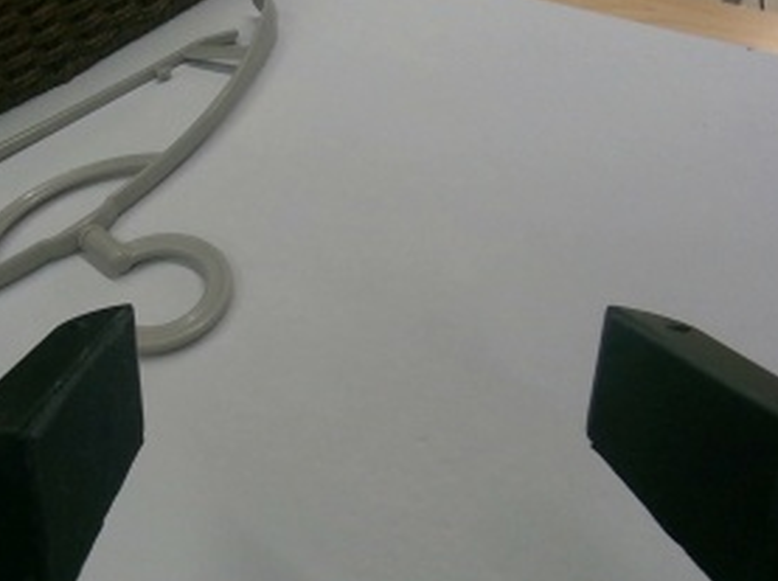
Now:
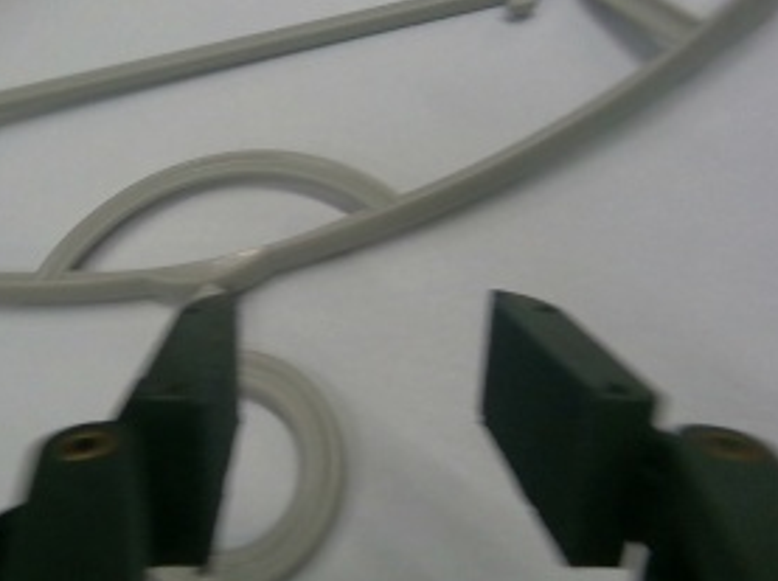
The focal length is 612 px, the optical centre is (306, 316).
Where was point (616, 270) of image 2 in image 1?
[505, 392]
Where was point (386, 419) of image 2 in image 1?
[339, 507]
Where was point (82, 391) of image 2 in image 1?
hidden
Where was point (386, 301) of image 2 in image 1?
[335, 414]
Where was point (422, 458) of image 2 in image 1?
[370, 538]
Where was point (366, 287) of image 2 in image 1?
[319, 403]
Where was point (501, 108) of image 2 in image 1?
[415, 272]
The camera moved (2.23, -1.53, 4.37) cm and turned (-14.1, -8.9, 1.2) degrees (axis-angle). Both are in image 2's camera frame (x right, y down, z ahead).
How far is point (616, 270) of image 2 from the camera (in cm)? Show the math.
Same point in image 1: (505, 392)
Lens distortion: small
Without the rotation = (505, 392) rotated by (14.1, 8.9, -1.2) degrees = (617, 235)
Shift in y = 235 − 270 = -35 px
Pixels from centre = 235 − 316 = -81 px
Depth = (focal length × move down − pixels from centre × move ahead) ÷ shift = (612 × (-1.53) − (-81) × 4.37) ÷ (-35) = (-936.36 − (-353.97)) ÷ (-35) = -582.39 ÷ (-35) = 16.6 cm
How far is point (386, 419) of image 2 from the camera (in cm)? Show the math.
Same point in image 1: (339, 507)
Lens distortion: small
Without the rotation = (339, 507) rotated by (14.1, 8.9, -1.2) degrees = (435, 351)
Shift in y = 351 − 419 = -68 px
Pixels from centre = 351 − 316 = 35 px
Depth = (focal length × move down − pixels from centre × move ahead) ÷ shift = (612 × (-1.53) − 35 × 4.37) ÷ (-68) = (-936.36 − 152.95) ÷ (-68) = -1089.31 ÷ (-68) = 16.0 cm
